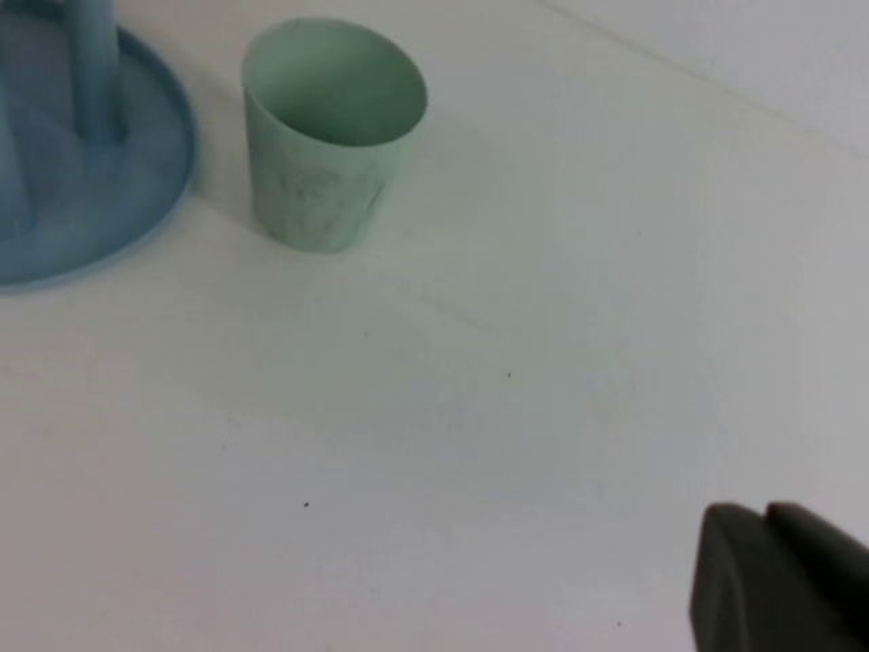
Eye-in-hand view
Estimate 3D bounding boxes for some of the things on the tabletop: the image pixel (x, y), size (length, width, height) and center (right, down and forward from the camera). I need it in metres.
- green cup: [331, 106], [0.078, 0.074, 0.085], [-0.052, -0.079, 0.381] m

